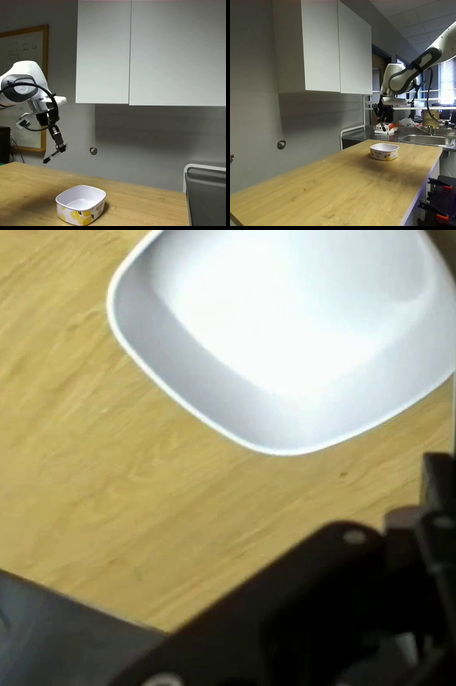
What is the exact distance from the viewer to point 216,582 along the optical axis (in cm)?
61.4

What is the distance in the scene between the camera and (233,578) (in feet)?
1.996

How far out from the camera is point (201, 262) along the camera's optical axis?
37.7 cm

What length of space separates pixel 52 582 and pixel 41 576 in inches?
0.48

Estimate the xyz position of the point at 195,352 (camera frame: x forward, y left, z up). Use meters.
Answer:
(0.403, 0.019, 0.066)

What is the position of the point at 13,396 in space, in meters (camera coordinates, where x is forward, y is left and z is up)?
(0.473, 0.143, 0.043)

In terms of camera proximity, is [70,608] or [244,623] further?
[70,608]

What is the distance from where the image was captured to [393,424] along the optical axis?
463mm

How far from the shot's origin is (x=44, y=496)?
542 mm

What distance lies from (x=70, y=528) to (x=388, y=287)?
0.340 m

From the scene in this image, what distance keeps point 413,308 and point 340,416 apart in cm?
8.5

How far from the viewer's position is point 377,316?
385mm

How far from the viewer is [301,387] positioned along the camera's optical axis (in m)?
0.423

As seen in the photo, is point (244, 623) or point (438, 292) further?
point (438, 292)

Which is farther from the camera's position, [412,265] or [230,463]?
[230,463]

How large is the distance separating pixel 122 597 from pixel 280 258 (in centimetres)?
38.7

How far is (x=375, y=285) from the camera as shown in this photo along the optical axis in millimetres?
369

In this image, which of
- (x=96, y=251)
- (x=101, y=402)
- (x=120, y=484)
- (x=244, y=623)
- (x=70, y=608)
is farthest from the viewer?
(x=70, y=608)

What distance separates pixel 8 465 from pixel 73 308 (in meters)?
0.156

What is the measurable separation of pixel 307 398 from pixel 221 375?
5.9 centimetres

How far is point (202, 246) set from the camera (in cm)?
37.0

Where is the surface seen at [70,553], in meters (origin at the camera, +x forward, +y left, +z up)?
(0.592, 0.132, -0.083)

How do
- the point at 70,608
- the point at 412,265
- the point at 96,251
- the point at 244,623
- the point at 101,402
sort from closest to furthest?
the point at 244,623
the point at 412,265
the point at 96,251
the point at 101,402
the point at 70,608
